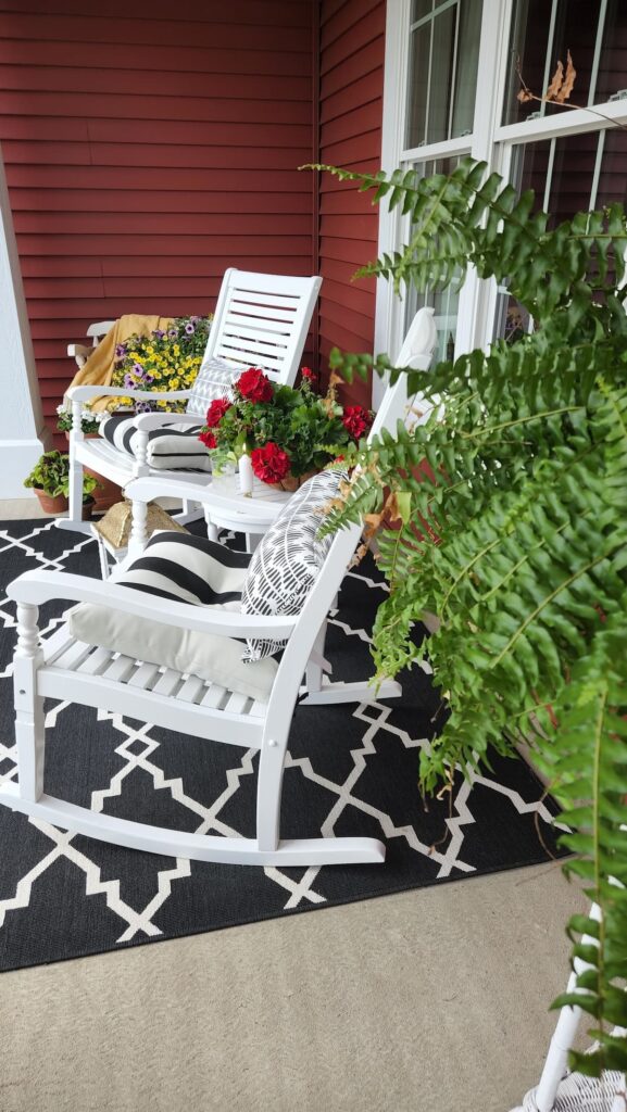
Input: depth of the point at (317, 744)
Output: Approximately 2.37 m.
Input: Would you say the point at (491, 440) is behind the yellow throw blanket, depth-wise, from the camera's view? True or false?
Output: False.
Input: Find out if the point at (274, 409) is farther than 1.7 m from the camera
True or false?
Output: True.
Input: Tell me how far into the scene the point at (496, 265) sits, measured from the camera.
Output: 1.24 m, roughly.
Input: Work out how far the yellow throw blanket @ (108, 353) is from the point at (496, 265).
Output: The distance is about 2.89 m.
